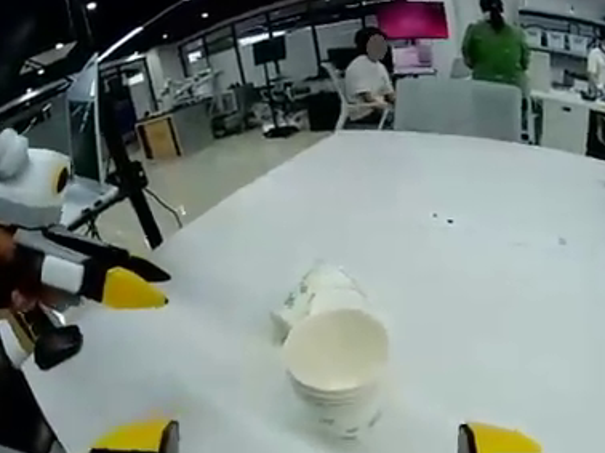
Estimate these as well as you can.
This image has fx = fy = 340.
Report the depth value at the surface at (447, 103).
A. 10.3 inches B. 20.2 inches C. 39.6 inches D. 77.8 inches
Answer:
C. 39.6 inches
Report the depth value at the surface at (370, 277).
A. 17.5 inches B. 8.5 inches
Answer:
A. 17.5 inches
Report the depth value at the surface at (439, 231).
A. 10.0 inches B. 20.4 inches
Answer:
B. 20.4 inches
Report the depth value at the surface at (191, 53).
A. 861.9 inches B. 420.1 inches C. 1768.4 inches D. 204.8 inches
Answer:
D. 204.8 inches
